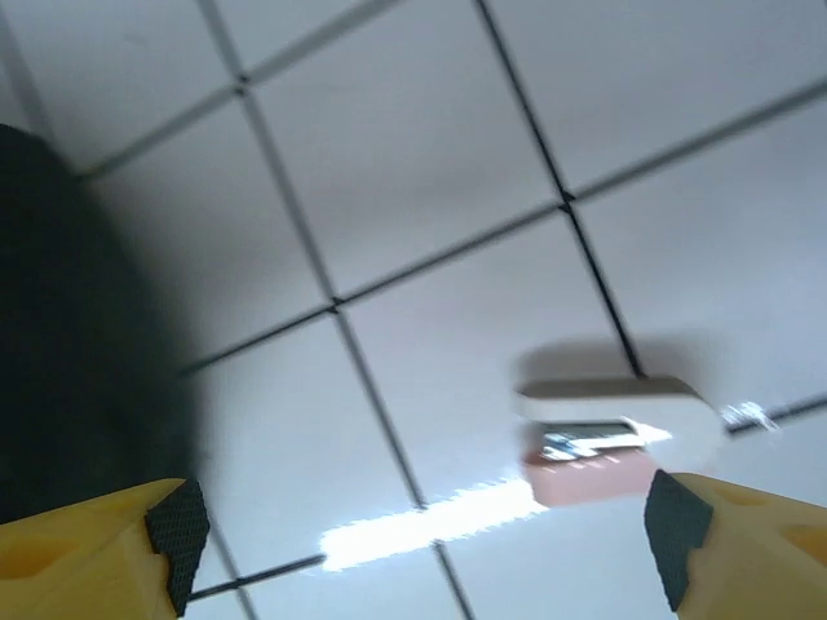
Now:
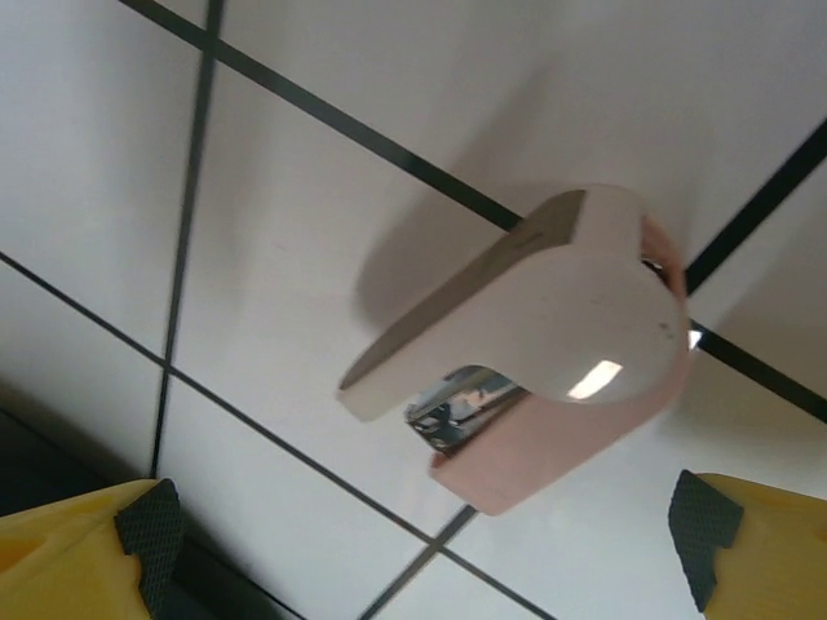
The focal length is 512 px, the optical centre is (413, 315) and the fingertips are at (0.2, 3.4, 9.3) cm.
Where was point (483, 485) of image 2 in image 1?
[561, 487]
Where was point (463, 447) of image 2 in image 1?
[568, 462]
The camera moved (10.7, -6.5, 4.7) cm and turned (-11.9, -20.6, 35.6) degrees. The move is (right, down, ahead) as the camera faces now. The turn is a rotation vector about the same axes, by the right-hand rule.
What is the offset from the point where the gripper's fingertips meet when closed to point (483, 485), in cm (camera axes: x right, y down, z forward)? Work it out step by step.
Match in image 1: (561, 487)
Lens distortion: small
Without the rotation = (561, 487) rotated by (11.9, 20.6, -35.6) degrees = (834, 204)
Shift in x = 834 - 483 = 351 px
Pixels from centre = 834 - 413 = 421 px
Depth = (focal length * move right - pixels from centre * move ahead) / shift = (512 * 10.7 - 421 * 4.7) / 351 = (5478.4 - 1978.7) / 351 = 3499.7 / 351 = 10.0 cm
Right of the camera = (x - centre x) * depth / focal length = (483 - 413) * 10.0 / 512 = 1.4 cm
Down from the camera = (y - centre y) * depth / focal length = (485 - 315) * 10.0 / 512 = 3.3 cm
From the fingertips = (right, down, depth) - fingertips = (1.4, 3.3, 10.0) - (0.2, 3.4, 9.3) = (1.2, -0.1, 0.7) cm
Between the fingers? maybe
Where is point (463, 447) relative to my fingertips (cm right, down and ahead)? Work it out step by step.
Match in image 1: (568, 462)
Lens distortion: small
Without the rotation = (568, 462) rotated by (11.9, 20.6, -35.6) degrees = (827, 174)
Shift in x = 827 - 463 = 364 px
Pixels from centre = 827 - 413 = 414 px
Depth = (focal length * move right - pixels from centre * move ahead) / shift = (512 * 10.7 - 414 * 4.7) / 364 = (5478.4 - 1945.8) / 364 = 3532.6 / 364 = 9.7 cm
Right of the camera = (x - centre x) * depth / focal length = (463 - 413) * 9.7 / 512 = 0.9 cm
Down from the camera = (y - centre y) * depth / focal length = (447 - 315) * 9.7 / 512 = 2.5 cm
From the fingertips = (right, down, depth) - fingertips = (0.9, 2.5, 9.7) - (0.2, 3.4, 9.3) = (0.7, -0.9, 0.4) cm
Between the fingers? maybe
